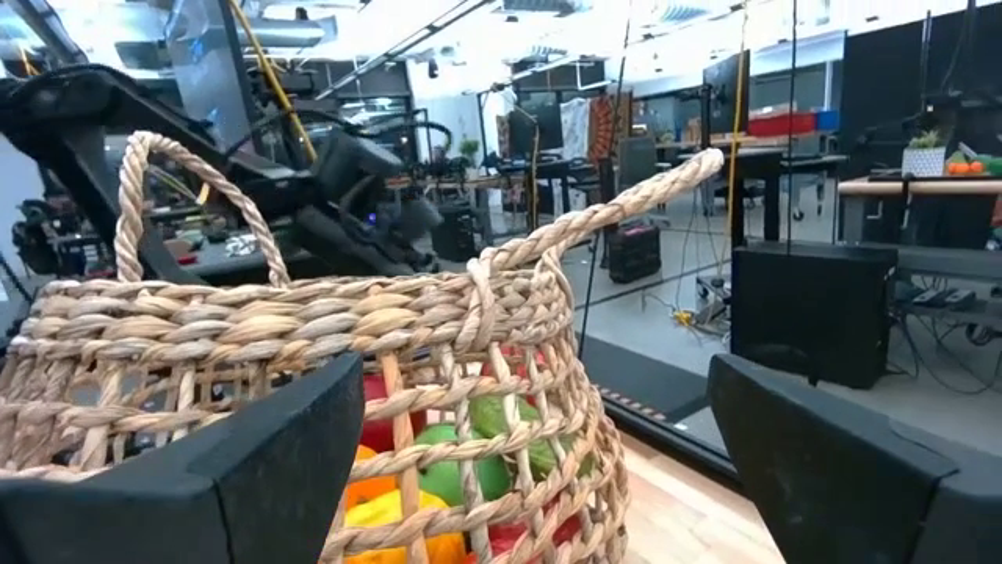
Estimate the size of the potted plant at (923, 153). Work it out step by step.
Actual size ≈ 17.9 cm
Edges: (923, 132), (923, 176)
Size in pixels = 176 − 132 = 44 px
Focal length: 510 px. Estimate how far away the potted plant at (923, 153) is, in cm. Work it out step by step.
Depth = focal length × actual size ÷ size in pixels = 510 × 17.9 ÷ 44 = 207.5 cm
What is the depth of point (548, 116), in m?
4.96
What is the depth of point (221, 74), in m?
0.89
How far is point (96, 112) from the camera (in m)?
0.50
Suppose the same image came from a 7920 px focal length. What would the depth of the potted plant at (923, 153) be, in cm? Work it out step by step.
Depth = focal length × actual size ÷ size in pixels = 7920 × 17.9 ÷ 44 = 3222.0 cm
